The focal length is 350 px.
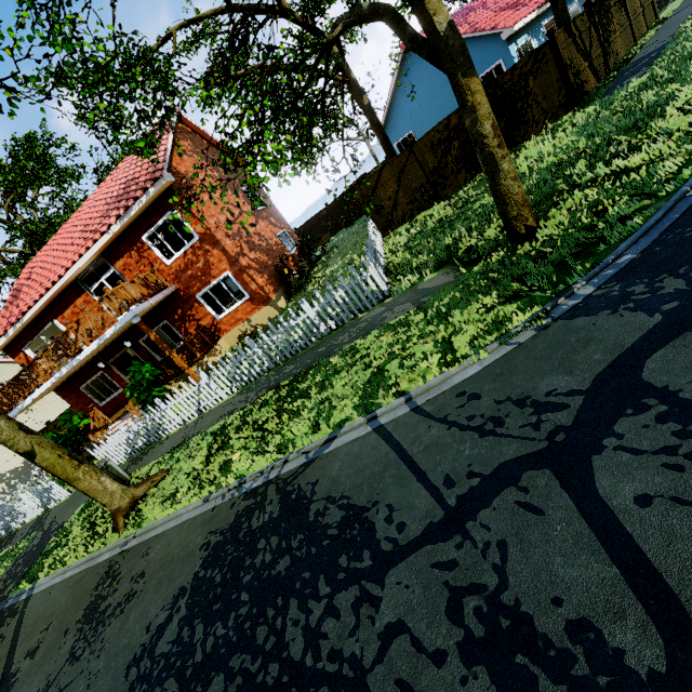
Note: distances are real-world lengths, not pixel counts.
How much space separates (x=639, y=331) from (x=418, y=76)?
24.7 metres

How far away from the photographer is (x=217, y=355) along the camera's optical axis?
15164mm

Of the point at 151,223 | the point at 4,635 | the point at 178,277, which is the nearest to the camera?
the point at 4,635

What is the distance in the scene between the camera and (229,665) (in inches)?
136

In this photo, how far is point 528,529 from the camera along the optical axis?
9.07 feet

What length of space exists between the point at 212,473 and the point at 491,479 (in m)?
5.78

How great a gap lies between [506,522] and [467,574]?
0.53 meters

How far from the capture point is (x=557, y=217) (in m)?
6.34

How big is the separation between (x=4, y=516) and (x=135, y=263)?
1204cm

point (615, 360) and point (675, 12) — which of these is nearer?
point (615, 360)

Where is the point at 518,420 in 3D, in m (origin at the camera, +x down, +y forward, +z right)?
(0.78, 3.64, 1.82)

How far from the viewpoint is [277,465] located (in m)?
5.92

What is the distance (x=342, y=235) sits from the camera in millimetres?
25078

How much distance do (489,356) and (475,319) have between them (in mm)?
1111

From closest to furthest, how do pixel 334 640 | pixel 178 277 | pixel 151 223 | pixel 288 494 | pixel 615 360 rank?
pixel 334 640
pixel 615 360
pixel 288 494
pixel 151 223
pixel 178 277

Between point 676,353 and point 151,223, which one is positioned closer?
point 676,353

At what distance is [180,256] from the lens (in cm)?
1434

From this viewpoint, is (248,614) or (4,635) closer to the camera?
(248,614)

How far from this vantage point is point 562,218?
630 cm

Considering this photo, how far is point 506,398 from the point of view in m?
3.98

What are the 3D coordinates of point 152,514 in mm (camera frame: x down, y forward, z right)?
(3635, 7480, -4173)

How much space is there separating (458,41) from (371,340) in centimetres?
532

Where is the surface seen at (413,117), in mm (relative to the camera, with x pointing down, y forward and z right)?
(-15656, 23688, 4626)
